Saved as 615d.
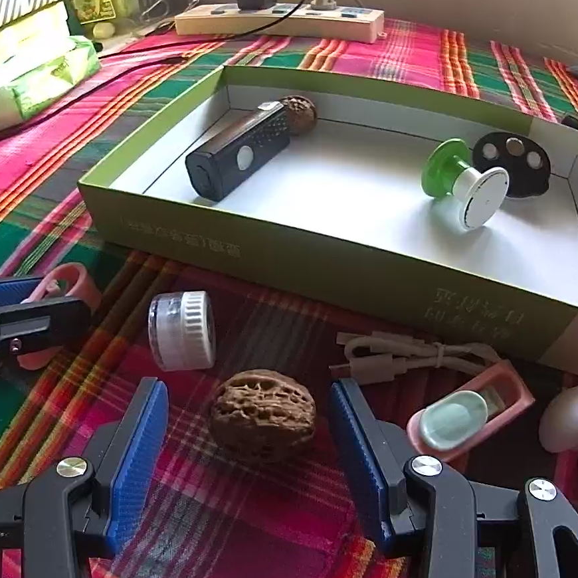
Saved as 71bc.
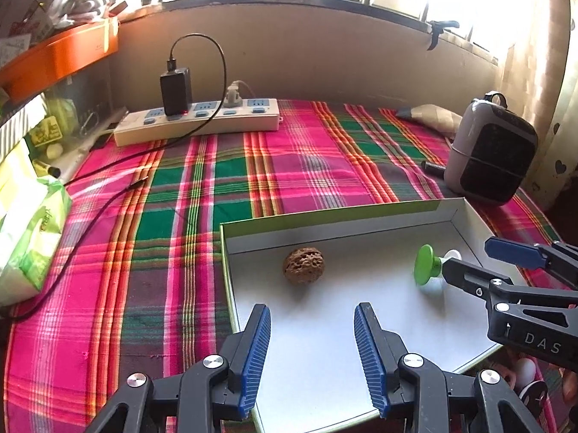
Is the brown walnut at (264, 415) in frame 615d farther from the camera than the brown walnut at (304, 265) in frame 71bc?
Nope

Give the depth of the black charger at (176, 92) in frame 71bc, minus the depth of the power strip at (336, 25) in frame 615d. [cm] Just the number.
-7.6

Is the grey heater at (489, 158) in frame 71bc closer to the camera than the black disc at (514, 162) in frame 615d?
Nope

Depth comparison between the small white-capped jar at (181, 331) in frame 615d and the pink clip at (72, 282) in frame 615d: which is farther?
pink clip

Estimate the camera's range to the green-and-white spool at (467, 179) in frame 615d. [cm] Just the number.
15.9

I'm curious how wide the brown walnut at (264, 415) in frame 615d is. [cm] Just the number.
3.0

